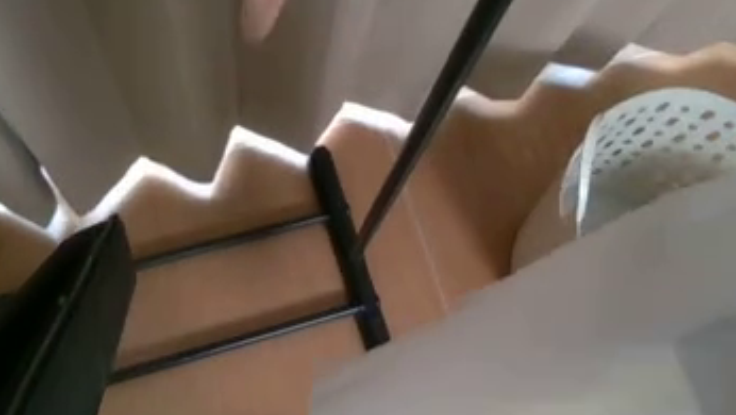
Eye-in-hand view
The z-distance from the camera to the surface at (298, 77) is 99 cm.
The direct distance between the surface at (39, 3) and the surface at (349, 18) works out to 37 cm.
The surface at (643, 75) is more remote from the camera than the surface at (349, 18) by 52 cm.
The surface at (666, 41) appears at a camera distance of 135 cm.
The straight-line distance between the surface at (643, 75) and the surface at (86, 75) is 106 cm.
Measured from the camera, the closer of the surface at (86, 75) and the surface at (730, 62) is the surface at (86, 75).
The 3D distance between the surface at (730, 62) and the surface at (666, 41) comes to 21 cm.
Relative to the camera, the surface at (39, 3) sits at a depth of 67 cm.
